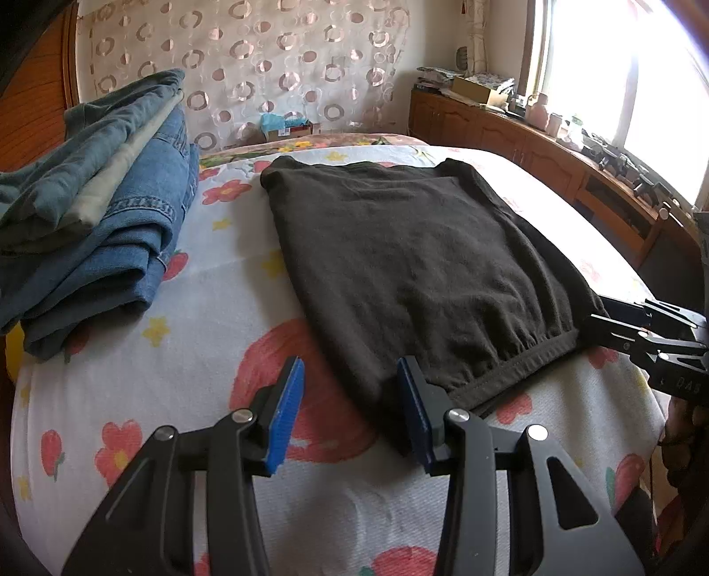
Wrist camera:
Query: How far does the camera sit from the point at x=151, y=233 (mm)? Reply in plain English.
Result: 125 millimetres, roughly.
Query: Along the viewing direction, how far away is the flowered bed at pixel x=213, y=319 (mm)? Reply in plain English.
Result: Roughly 145 millimetres.
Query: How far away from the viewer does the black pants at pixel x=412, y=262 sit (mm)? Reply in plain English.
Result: Depth: 170 millimetres.
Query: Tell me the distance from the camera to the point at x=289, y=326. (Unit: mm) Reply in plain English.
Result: Around 145 millimetres.
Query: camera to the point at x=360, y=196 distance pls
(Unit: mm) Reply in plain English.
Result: Depth: 219 millimetres.
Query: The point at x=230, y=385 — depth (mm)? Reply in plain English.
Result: 119 millimetres or so.
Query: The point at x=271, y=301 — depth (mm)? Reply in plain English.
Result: It's 157 millimetres away.
